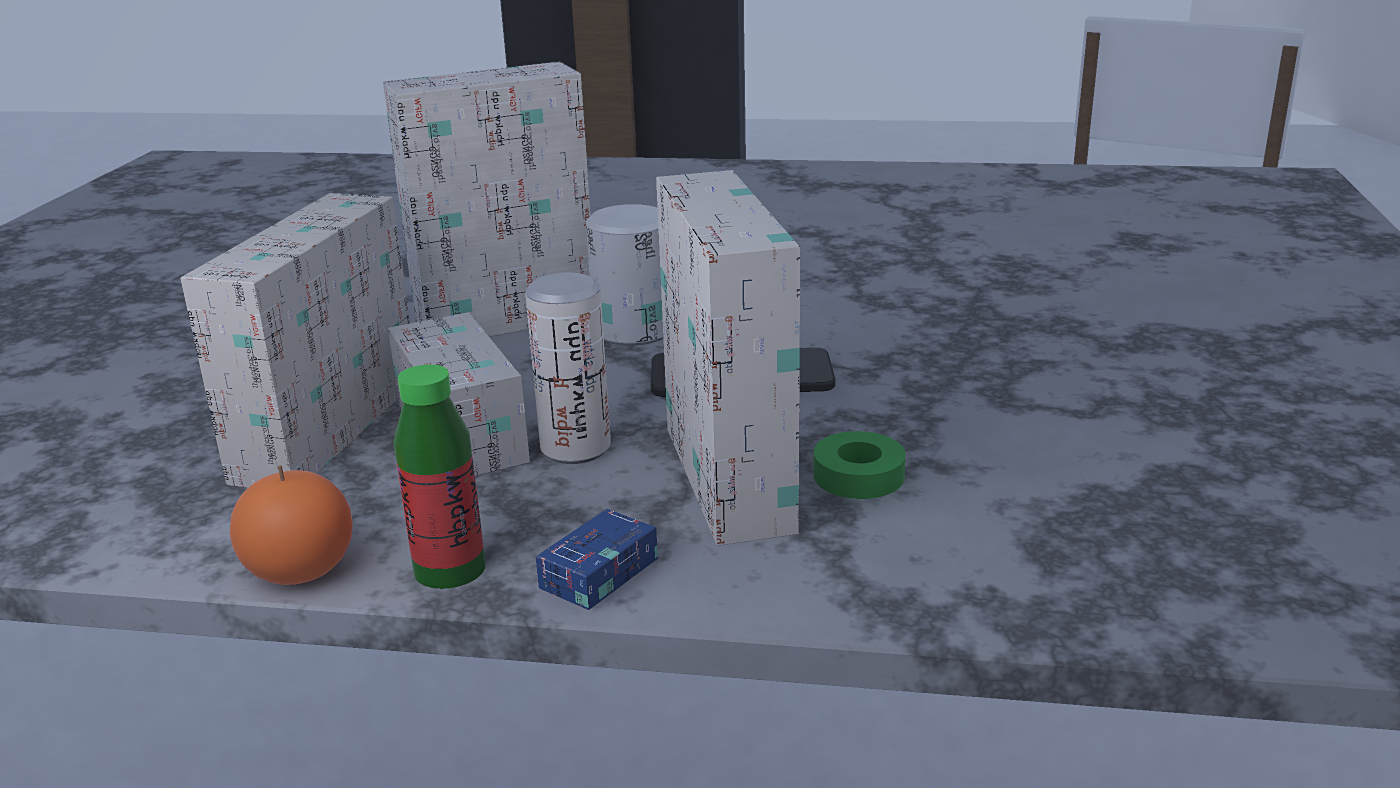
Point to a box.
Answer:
[597, 558]

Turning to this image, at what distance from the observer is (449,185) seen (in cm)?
108.8

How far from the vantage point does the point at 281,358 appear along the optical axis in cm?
88.0

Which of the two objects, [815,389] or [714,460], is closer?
[714,460]

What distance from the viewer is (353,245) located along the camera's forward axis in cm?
95.7

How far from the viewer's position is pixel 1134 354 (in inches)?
42.70

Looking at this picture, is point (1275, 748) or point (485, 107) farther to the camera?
point (1275, 748)

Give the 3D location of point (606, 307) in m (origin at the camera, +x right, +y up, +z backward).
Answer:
(-0.082, 0.076, -1.119)

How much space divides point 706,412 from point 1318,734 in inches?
59.87

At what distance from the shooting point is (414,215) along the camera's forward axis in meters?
1.09

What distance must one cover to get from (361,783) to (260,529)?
1.23 metres

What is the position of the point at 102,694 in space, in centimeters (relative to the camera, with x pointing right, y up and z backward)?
(-97.8, -49.2, -207.8)

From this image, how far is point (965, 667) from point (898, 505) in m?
0.17

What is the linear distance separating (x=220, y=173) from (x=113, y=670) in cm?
95.0

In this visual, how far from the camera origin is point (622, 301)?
1.11m

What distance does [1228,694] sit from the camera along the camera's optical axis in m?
0.71

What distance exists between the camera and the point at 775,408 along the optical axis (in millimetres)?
799

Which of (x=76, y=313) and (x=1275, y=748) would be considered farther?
(x=1275, y=748)
